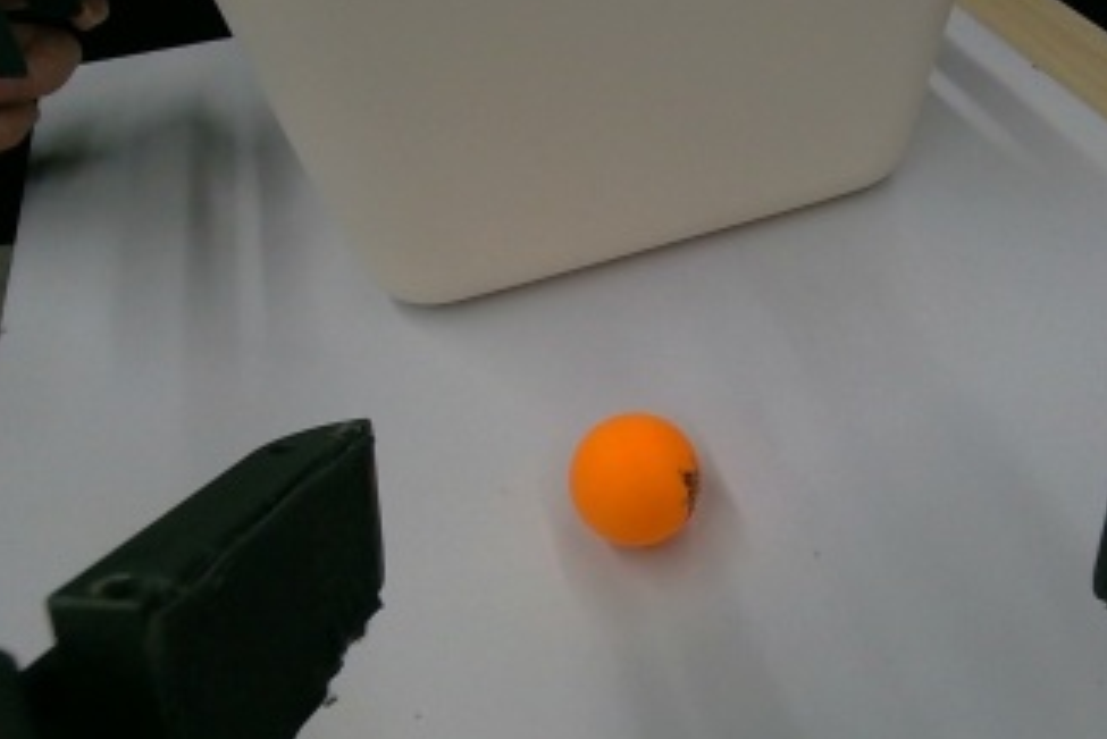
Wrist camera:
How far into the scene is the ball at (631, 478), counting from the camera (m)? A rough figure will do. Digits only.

0.21

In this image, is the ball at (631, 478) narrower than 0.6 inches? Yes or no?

no

